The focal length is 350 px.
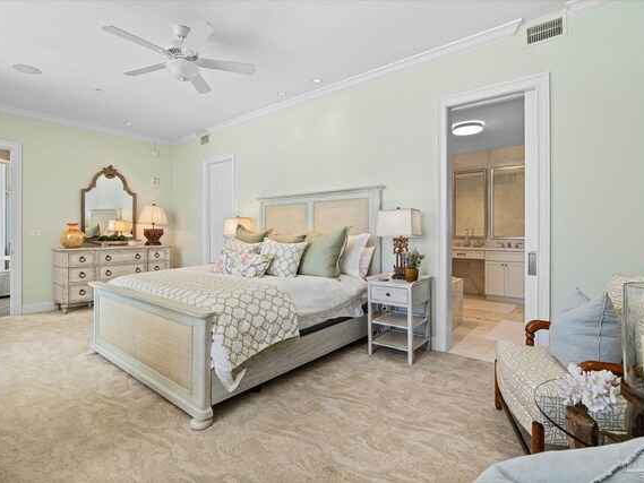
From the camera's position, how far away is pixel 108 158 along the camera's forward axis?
18.4 ft

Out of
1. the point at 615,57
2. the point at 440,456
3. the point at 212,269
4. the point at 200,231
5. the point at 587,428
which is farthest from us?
the point at 200,231

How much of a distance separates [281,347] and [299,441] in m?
0.66

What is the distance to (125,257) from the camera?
210 inches

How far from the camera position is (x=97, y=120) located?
17.0 feet

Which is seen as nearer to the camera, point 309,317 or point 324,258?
point 309,317

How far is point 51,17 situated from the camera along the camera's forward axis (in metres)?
2.68

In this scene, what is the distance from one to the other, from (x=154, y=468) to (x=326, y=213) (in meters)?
2.99

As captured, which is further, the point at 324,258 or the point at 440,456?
the point at 324,258

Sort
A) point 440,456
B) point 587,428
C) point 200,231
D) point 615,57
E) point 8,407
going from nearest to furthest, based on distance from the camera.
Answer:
point 587,428 < point 440,456 < point 8,407 < point 615,57 < point 200,231

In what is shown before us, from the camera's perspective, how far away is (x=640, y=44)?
99.5 inches

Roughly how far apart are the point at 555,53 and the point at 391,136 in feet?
4.85

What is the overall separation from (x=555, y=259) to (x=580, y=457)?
2.72 meters

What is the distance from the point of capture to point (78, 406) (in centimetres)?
224

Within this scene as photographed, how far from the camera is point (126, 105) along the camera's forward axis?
457 centimetres

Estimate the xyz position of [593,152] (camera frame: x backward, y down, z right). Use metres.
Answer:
(-2.68, -0.68, 2.06)

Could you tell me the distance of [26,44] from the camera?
3040 millimetres

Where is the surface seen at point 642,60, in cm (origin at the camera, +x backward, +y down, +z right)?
(-252, -129, 228)

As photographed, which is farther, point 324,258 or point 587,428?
point 324,258

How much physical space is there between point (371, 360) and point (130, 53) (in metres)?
3.64

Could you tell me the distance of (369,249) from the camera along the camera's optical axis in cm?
367

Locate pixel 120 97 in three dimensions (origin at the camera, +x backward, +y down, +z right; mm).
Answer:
(-4296, -1813, -2545)

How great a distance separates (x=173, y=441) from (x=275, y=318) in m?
0.91
